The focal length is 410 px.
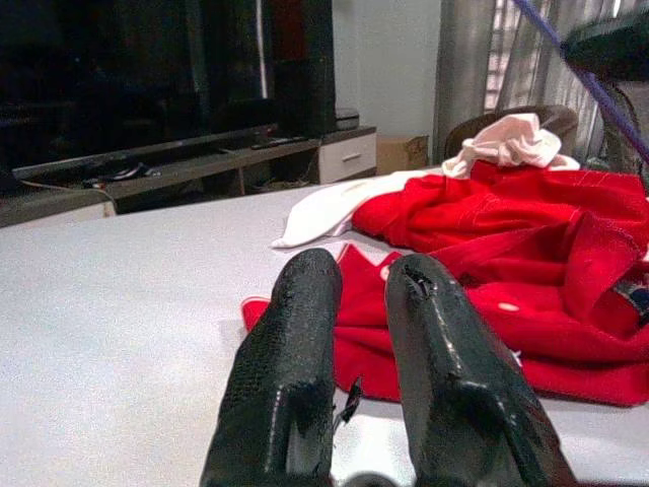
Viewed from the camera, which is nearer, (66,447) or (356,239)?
(66,447)

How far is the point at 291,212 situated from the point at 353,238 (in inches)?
4.97

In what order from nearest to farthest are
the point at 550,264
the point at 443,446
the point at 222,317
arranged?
the point at 443,446 → the point at 550,264 → the point at 222,317

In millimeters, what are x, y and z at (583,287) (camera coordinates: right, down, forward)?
(159, 27, 251)

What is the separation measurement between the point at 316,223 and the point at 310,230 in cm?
1.9

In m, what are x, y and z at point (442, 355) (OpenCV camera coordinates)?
(0.018, 0.018, 0.064)

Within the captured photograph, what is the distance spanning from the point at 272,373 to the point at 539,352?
0.236 meters

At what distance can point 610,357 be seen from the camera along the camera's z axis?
0.237 meters

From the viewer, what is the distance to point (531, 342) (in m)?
0.247

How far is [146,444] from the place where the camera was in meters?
0.237

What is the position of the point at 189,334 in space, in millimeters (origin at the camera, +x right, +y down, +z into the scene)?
(-112, 75, 341)

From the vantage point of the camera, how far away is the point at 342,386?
262mm

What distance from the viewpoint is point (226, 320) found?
1.173 ft

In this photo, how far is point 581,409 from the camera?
23.7 centimetres

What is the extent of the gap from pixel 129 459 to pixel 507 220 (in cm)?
36.4

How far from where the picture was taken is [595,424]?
0.744 ft

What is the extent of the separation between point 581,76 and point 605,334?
142 mm

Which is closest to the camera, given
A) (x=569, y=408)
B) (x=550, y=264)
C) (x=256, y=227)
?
(x=569, y=408)

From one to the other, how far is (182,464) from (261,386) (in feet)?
0.664

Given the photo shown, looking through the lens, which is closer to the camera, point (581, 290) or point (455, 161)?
point (581, 290)

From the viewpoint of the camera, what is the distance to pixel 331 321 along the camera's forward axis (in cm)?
7.6

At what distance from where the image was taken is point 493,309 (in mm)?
255

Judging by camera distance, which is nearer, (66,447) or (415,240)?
(66,447)
